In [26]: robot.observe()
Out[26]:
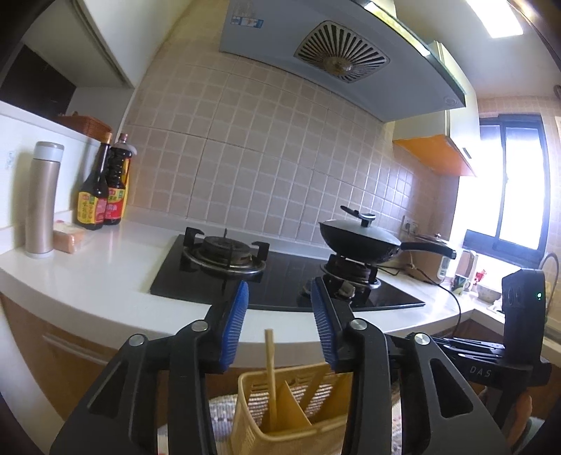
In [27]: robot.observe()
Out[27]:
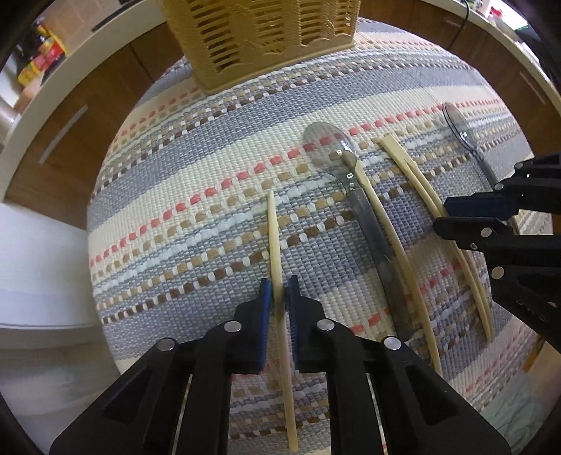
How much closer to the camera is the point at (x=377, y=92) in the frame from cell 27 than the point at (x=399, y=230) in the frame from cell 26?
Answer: 97 cm
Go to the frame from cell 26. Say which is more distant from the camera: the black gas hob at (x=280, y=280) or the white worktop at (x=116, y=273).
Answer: The black gas hob
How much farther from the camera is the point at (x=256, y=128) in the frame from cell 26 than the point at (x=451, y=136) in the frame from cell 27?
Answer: 63 cm
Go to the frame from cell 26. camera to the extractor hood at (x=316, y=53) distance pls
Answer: Roughly 60 cm
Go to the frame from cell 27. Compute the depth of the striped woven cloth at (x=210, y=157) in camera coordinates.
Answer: Roughly 15 cm
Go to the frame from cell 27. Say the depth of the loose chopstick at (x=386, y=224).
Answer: Roughly 13 cm
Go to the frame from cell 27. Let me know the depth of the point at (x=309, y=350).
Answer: Roughly 7 cm
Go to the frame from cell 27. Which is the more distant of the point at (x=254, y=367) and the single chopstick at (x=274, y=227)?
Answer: The single chopstick at (x=274, y=227)
